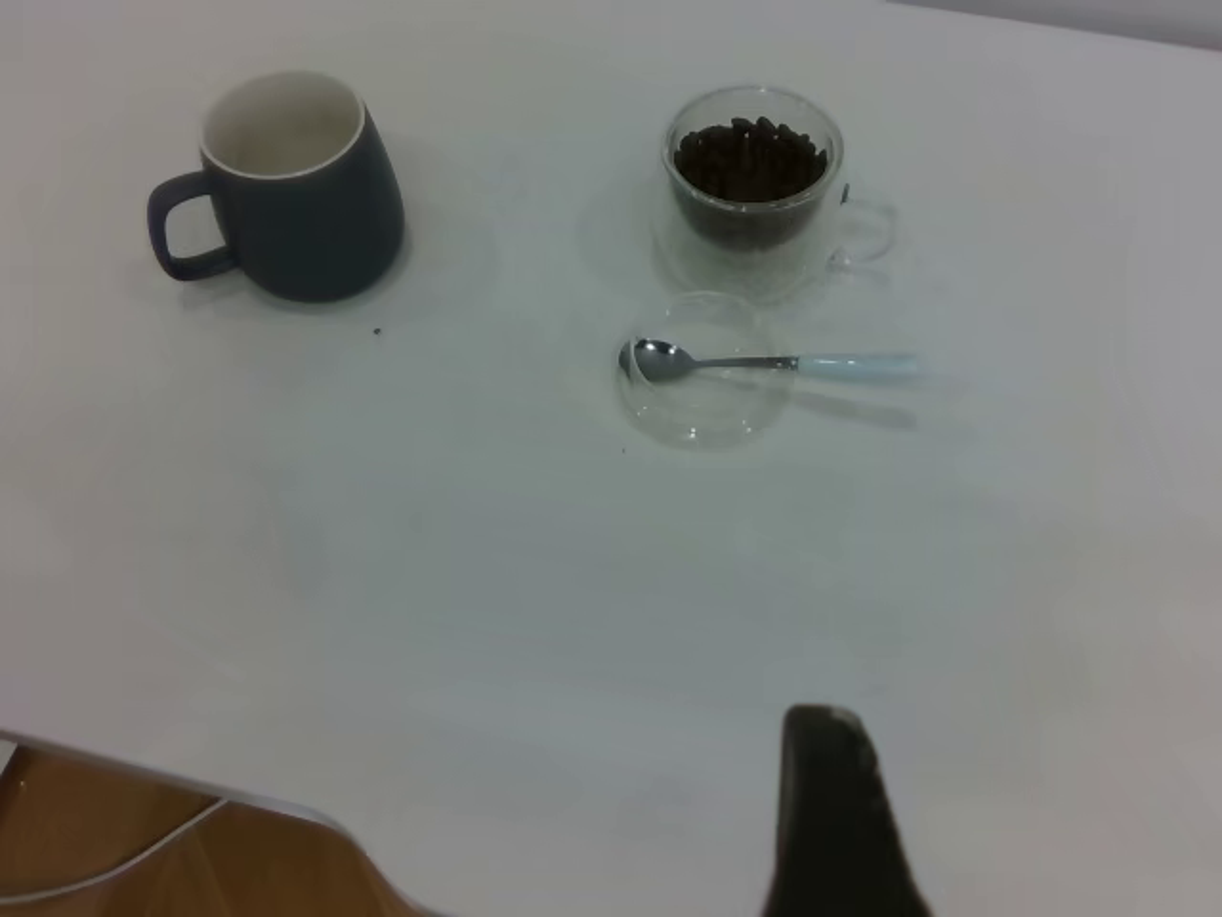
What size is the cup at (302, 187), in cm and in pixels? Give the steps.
Real span ~ 11.4 cm
Edge pixels: (157, 187), (398, 187)
Span in pixels = 398 - 157 = 241 px
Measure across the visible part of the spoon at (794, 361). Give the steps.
Real span ~ 14.5 cm
Edge pixels: (619, 361), (917, 361)
Span in pixels = 917 - 619 = 298 px
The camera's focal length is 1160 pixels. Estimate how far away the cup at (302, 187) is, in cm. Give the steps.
Distance = focal length * real span / span in pixels = 1160 * 11.4 / 241 = 54.9 cm
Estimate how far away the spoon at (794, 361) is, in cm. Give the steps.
Distance = focal length * real span / span in pixels = 1160 * 14.5 / 298 = 56.4 cm
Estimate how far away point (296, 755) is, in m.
0.476
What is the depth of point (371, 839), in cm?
45.8
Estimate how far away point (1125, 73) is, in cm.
66.6
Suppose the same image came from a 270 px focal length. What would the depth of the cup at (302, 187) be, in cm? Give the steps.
Distance = focal length * real span / span in pixels = 270 * 11.4 / 241 = 12.8 cm
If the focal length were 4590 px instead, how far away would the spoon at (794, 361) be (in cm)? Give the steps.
Distance = focal length * real span / span in pixels = 4590 * 14.5 / 298 = 223.3 cm
